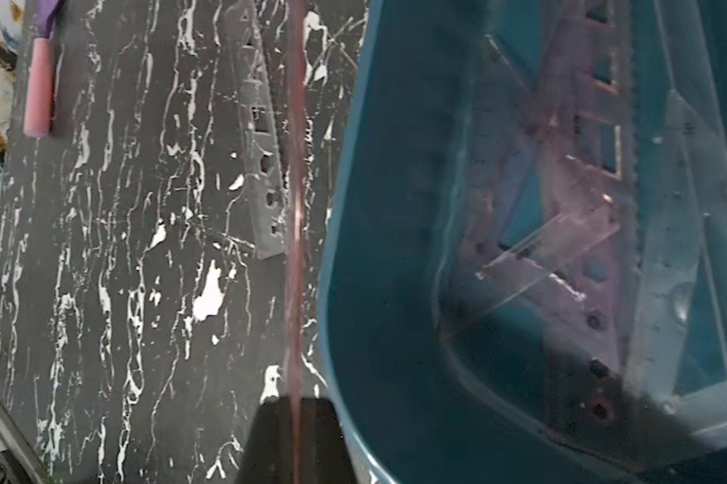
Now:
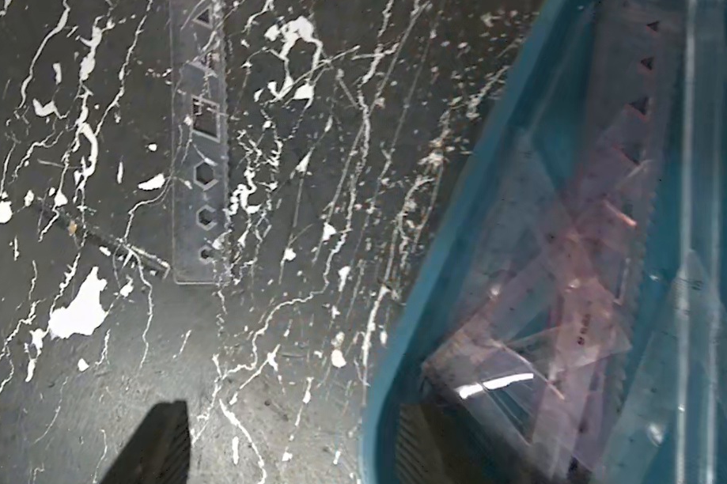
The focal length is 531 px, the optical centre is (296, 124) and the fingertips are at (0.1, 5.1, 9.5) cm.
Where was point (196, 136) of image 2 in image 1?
[257, 136]
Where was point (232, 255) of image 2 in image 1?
[292, 225]
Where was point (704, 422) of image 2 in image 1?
out of view
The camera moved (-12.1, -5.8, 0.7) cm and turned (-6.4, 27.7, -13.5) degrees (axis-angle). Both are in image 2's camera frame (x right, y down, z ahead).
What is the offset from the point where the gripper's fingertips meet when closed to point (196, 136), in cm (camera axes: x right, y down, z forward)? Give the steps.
In image 1: (257, 136)
Lens distortion: small
With the camera's turn undone = (257, 136) rotated by (6.4, -27.7, 13.5) degrees = (-27, 27)
Parallax in x = -27 − 196 = -223 px
Pixels from centre = -27 − 296 = -323 px
Depth = (focal length × move right − pixels from centre × move ahead) / parallax = (531 × (-12.1) − (-323) × 0.7) / (-223) = (-6425.1 − (-226.1)) / (-223) = -6199 / (-223) = 27.8 cm
Right of the camera = (x − centre x) × depth / focal length = (196 − 296) × 27.8 / 531 = -5.2 cm
Down from the camera = (y − centre y) × depth / focal length = (136 − 124) × 27.8 / 531 = 0.6 cm
From the fingertips = (right, down, depth) − fingertips = (-5.2, 0.6, 27.8) − (0.1, 5.1, 9.5) = (-5.3, -4.5, 18.3) cm
Is that point where the fingertips would close? no
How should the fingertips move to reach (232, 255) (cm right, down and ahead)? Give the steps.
In image 1: (292, 225)
Lens distortion: small
With the camera's turn undone = (292, 225) rotated by (6.4, -27.7, 13.5) degrees = (-4, 136)
Parallax in x = -4 − 232 = -236 px
Pixels from centre = -4 − 296 = -300 px
Depth = (focal length × move right − pixels from centre × move ahead) / parallax = (531 × (-12.1) − (-300) × 0.7) / (-236) = (-6425.1 − (-210)) / (-236) = -6215.1 / (-236) = 26.3 cm
Right of the camera ≈ -3.1 cm
Down from the camera ≈ 6.1 cm
From the fingertips = (right, down, depth) − fingertips = (-3.1, 6.1, 26.3) − (0.1, 5.1, 9.5) = (-3.2, 1.0, 16.8) cm
Is that point where the fingertips would close? no
